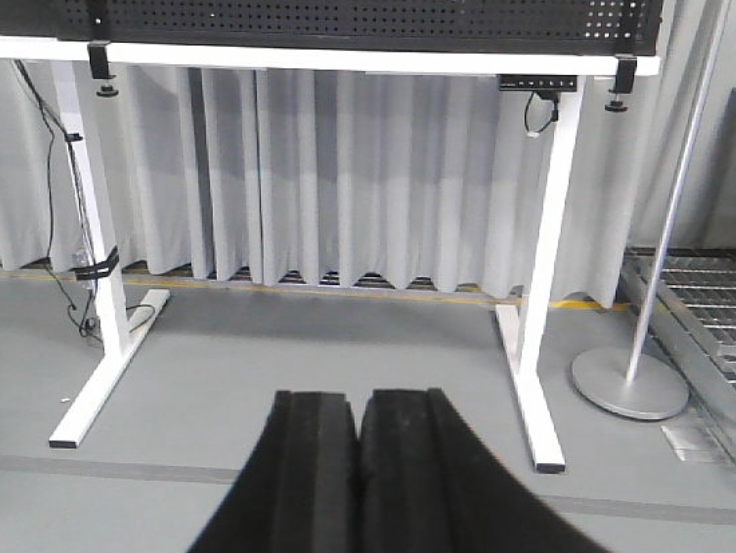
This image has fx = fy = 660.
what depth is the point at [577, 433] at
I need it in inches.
About 60.6 in from the camera.
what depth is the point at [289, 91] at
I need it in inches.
About 71.5 in from the camera.
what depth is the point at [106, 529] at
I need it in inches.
About 49.0 in from the camera.
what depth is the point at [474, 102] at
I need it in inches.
About 71.6 in from the camera.
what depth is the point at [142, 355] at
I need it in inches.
About 69.3 in from the camera.
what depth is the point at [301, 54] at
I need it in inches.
About 42.9 in from the camera.
